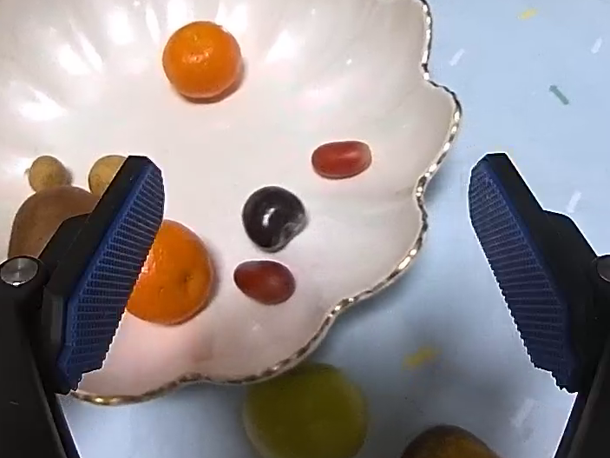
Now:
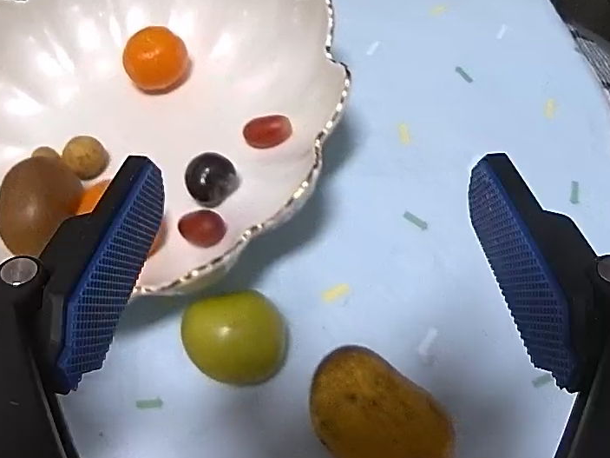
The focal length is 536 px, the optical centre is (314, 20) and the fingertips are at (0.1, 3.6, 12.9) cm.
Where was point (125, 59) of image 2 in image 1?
[165, 59]
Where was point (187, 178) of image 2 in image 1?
[245, 218]
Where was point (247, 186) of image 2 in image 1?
[318, 227]
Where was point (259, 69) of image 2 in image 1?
[328, 80]
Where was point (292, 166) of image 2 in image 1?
[378, 208]
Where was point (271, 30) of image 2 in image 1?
[345, 34]
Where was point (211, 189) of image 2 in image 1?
[276, 232]
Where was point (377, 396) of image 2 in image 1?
out of view
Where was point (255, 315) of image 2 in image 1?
[331, 391]
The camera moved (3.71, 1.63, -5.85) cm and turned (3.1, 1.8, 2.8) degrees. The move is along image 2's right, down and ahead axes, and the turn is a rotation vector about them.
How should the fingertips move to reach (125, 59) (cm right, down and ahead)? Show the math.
Match in image 1: (165, 59)
Lens distortion: small
With the camera's turn undone = (165, 59) rotated by (-3.1, -1.8, -2.8) degrees = (149, 97)
Disparity in y = 97 − 59 = 38 px
Pixels from centre = 97 − 20 = 77 px
Depth = (focal length × move down − pixels from centre × move ahead) ÷ disparity = (536 × 1.63 − 77 × (-5.85)) ÷ 38 = (873.68 − (-450.45)) ÷ 38 = 1324.13 ÷ 38 = 34.8 cm
Right of the camera ≈ -12.8 cm
Down from the camera ≈ 2.7 cm
Offset = (right, down, depth) − fingertips = (-12.8, 2.7, 34.8) − (0.1, 3.6, 12.9) = (-12.9, -0.9, 21.9) cm
Between the fingers? no
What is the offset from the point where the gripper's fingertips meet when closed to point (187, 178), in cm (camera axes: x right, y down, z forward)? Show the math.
Match in image 1: (245, 218)
Lens distortion: small
With the camera's turn undone = (245, 218) rotated by (-3.1, -1.8, -2.8) degrees = (237, 256)
Disparity in y = 256 − 178 = 78 px
Pixels from centre = 256 − 20 = 236 px
Depth = (focal length × move down − pixels from centre × move ahead) ÷ disparity = (536 × 1.63 − 236 × (-5.85)) ÷ 78 = (873.68 − (-1380.6)) ÷ 78 = 2254.28 ÷ 78 = 28.9 cm
Right of the camera ≈ -7.2 cm
Down from the camera ≈ 8.9 cm
Offset = (right, down, depth) − fingertips = (-7.2, 8.9, 28.9) − (0.1, 3.6, 12.9) = (-7.3, 5.3, 16.0) cm
Between the fingers? no
